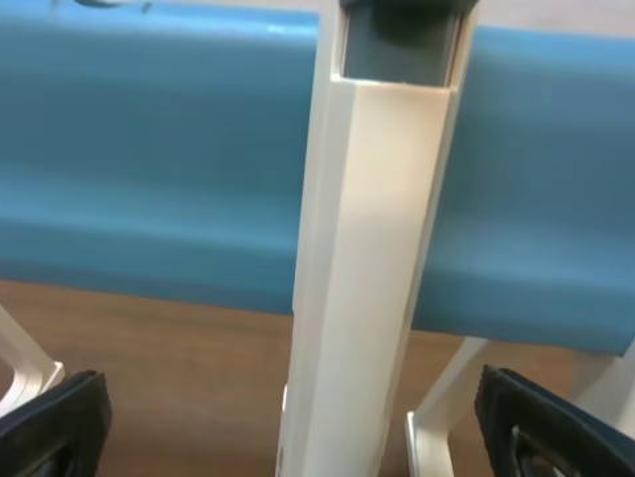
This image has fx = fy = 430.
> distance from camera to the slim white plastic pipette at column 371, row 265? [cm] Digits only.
7.5
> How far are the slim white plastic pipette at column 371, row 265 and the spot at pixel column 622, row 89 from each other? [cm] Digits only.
7.2
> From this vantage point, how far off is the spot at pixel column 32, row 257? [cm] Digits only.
11.9
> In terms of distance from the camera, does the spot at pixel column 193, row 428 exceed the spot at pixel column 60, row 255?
Yes.
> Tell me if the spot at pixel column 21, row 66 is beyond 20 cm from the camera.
No.
